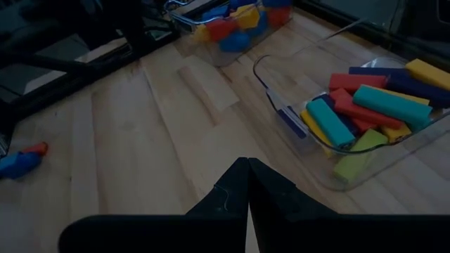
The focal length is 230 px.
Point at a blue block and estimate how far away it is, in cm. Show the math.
Position in the image: (235, 43)
Edge pixels: (219, 42), (249, 42)
Size in the image = 249 - 219 = 30 px
True size: about 6.5 cm
Distance = focal length * true size / size in the image = 230 * 6.5 / 30 = 49.8 cm
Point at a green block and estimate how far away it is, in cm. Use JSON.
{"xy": [354, 164], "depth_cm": 26.1}
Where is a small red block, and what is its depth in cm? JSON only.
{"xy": [39, 148], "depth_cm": 44.6}
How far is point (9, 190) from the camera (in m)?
0.413
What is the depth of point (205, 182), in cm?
31.8
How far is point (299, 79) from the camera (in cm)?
39.0
